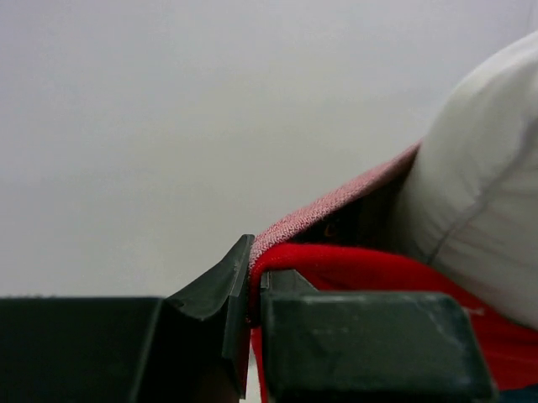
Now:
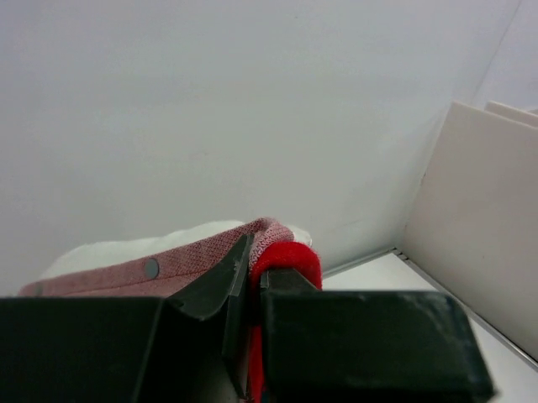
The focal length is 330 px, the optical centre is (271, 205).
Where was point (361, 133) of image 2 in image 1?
[378, 149]
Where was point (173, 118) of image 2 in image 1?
[177, 174]
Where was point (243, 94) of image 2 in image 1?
[237, 139]
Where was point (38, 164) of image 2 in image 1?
[72, 234]
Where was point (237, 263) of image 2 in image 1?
on the gripper
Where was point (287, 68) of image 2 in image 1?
[276, 105]
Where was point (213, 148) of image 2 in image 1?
[222, 193]
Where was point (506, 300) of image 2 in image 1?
out of view
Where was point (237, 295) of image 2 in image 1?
on the gripper
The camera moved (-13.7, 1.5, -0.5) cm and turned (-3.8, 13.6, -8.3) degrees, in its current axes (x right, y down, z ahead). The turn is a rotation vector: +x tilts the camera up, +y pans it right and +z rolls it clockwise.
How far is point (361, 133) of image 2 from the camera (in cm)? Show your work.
Same point in image 1: (378, 149)
Lens distortion: small
Without the rotation = (378, 149) rotated by (3.8, -13.6, 8.3) degrees = (305, 139)
Disparity in x = 305 − 361 = -56 px
Pixels from centre = 305 − 271 = 34 px
Depth = (focal length × move right − pixels from centre × move ahead) ÷ disparity = (330 × (-13.7) − 34 × (-0.5)) ÷ (-56) = (-4521 − (-17)) ÷ (-56) = -4504 ÷ (-56) = 80.4 cm
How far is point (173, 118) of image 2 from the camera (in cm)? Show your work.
Same point in image 1: (177, 174)
Lens distortion: small
Without the rotation = (177, 174) rotated by (3.8, -13.6, 8.3) degrees = (91, 126)
Disparity in x = 91 − 173 = -82 px
Pixels from centre = 91 − 271 = -180 px
Depth = (focal length × move right − pixels from centre × move ahead) ÷ disparity = (330 × (-13.7) − (-180) × (-0.5)) ÷ (-82) = (-4521 − 90) ÷ (-82) = -4611 ÷ (-82) = 56.2 cm
